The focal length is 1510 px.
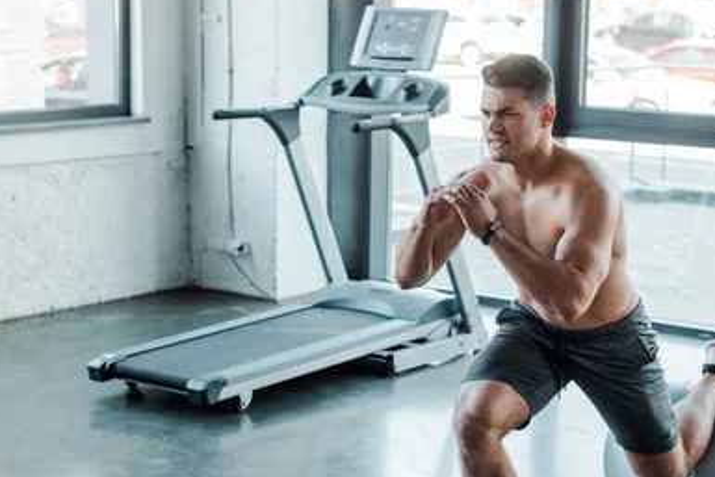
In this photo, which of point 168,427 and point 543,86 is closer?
point 543,86

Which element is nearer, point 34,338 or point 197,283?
point 34,338

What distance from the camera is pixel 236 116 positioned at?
580cm

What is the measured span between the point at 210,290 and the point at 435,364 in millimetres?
1774

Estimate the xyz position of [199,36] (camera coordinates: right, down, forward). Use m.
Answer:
(-0.75, -0.96, 7.21)

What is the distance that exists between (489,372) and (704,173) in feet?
14.7

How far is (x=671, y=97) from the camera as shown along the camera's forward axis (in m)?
6.34

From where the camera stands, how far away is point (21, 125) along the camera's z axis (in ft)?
21.7

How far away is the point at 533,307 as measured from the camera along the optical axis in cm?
358

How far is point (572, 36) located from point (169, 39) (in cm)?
194

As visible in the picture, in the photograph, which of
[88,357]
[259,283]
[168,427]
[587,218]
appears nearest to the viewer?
[587,218]

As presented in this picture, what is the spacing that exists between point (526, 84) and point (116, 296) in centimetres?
407

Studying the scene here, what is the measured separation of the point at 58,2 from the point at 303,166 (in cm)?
159

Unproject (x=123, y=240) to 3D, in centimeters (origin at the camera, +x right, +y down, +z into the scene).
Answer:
(-111, 1, 712)

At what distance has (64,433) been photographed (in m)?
4.98

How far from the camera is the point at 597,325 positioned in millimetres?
3506

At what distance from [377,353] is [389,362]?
2.4 inches

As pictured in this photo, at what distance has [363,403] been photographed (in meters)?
5.38

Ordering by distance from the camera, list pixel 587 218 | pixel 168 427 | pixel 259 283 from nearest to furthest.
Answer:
pixel 587 218 → pixel 168 427 → pixel 259 283

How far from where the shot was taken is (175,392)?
543 cm

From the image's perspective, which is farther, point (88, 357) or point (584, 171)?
point (88, 357)

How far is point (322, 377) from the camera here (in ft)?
18.9

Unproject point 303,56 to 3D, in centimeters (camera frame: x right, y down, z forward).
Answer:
(-25, -85, 707)
